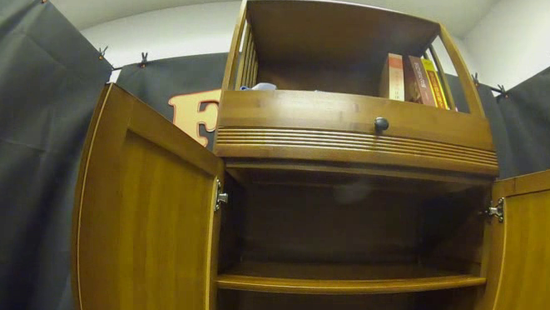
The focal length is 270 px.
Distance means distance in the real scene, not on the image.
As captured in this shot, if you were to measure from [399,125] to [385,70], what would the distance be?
40.9cm

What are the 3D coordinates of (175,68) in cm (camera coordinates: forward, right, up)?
(129.0, -51.3, 54.4)

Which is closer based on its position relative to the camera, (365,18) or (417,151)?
(417,151)

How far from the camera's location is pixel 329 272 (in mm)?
535

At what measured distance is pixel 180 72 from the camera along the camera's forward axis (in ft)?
4.156

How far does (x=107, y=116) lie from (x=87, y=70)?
122.6 centimetres

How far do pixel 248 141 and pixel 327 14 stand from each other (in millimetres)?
602

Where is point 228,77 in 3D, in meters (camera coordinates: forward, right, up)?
(0.557, -0.098, 0.197)

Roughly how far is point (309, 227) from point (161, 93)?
997 millimetres

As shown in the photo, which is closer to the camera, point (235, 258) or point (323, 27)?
point (235, 258)

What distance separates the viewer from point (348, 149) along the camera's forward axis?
0.462 m

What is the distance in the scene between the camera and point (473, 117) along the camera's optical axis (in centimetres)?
48.3

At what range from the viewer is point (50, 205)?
0.707 meters

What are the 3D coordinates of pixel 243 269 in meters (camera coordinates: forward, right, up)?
(0.560, -0.074, -0.299)

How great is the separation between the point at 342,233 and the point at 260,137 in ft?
1.695

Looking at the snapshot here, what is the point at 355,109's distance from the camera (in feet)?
1.623

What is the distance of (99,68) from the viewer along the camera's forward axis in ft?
3.705

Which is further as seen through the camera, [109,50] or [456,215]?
[109,50]

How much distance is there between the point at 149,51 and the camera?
147.2 centimetres

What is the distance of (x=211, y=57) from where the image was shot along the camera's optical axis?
1285 mm

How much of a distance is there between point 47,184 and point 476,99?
1.370m

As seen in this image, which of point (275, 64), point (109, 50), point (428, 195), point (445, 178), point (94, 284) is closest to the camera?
point (94, 284)

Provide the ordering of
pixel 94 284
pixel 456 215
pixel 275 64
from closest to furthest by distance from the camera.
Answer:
pixel 94 284 → pixel 456 215 → pixel 275 64
